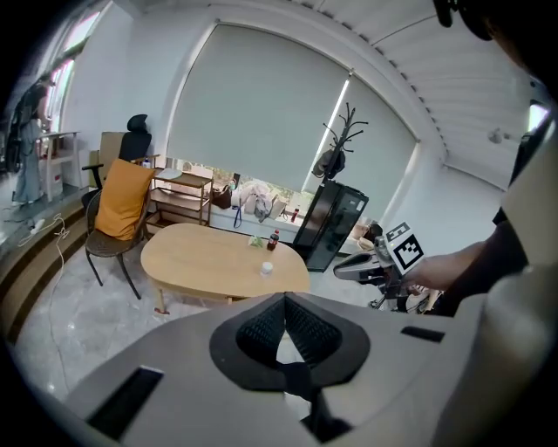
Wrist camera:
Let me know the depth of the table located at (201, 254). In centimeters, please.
Estimated at 66.5cm.

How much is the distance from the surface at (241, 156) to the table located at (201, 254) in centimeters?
Somewhere around 118.3cm.

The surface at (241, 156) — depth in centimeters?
That's 137.6cm.

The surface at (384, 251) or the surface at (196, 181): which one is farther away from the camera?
The surface at (196, 181), I'd say.

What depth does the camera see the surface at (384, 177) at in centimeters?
The surface at (384, 177) sits about 174.6cm away.

